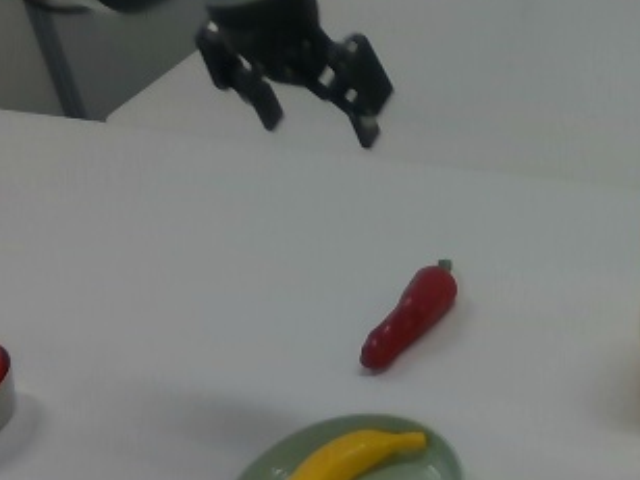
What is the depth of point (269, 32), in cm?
88.8
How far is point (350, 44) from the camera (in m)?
0.912
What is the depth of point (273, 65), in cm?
94.9
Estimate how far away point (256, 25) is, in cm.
88.1
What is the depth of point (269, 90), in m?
1.014
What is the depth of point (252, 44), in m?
0.895
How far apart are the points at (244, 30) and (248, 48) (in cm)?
1.8
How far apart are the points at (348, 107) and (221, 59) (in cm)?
11.1
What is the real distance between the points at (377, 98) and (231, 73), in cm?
13.5
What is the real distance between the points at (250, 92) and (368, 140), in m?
0.101
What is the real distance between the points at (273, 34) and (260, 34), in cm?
0.9
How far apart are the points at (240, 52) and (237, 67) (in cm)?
9.9
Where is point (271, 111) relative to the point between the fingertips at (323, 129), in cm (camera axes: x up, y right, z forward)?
1.6, -4.3, 0.7
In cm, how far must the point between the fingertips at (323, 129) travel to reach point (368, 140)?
5.0
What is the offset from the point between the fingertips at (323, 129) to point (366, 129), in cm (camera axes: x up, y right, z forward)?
-0.3, 3.9, -3.8
